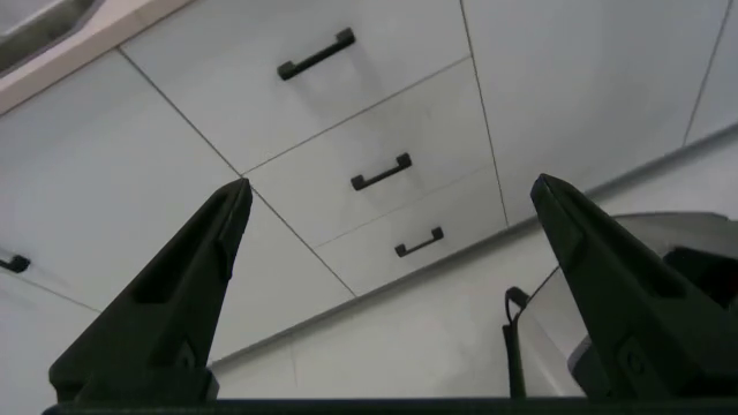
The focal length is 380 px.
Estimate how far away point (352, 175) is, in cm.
61.0
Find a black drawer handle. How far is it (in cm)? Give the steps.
Position in the image: (288, 69)
Opposite edges: (279, 75), (353, 33)
Size in pixels = √((353 − 279)² + (75 − 33)²) = 85 px
Actual size ≈ 10.3 cm
Depth = focal length × actual size / size in pixels = 380 × 10.3 / 85 = 46.0 cm
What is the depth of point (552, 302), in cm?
58.9
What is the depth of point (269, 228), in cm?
63.8
